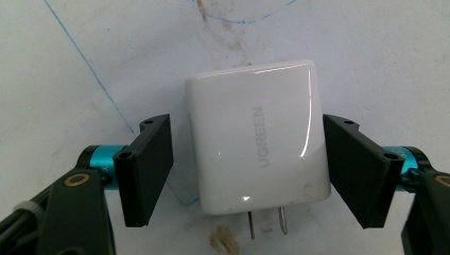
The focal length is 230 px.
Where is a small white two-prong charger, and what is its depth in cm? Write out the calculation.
Pixel: (255, 112)
Edge pixels: (249, 66), (268, 207)
Apparent span = √((268 − 249)² + (207 − 66)²) = 142 px
Physical span ≈ 4.8 cm
Distance = focal length × physical span / apparent span = 230 × 4.8 / 142 = 7.8 cm
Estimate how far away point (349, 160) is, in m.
0.072
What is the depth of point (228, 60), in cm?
10.5
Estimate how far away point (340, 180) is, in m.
0.077
